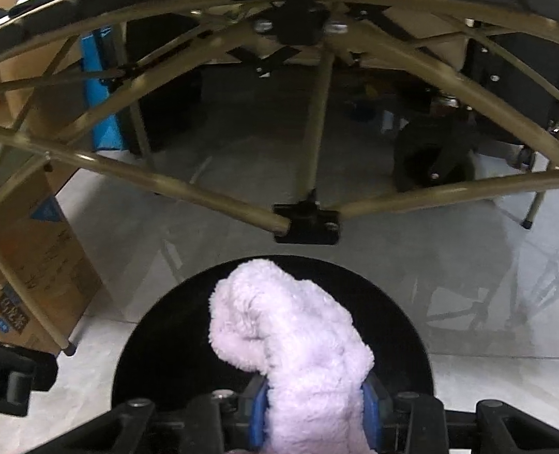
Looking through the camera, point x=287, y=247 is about 69.9 cm away.
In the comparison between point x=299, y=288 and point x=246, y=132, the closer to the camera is point x=299, y=288.
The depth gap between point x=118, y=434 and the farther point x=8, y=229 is 36.7 cm.
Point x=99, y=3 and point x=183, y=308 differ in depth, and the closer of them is point x=99, y=3.
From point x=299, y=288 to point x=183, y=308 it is 19.0 cm.
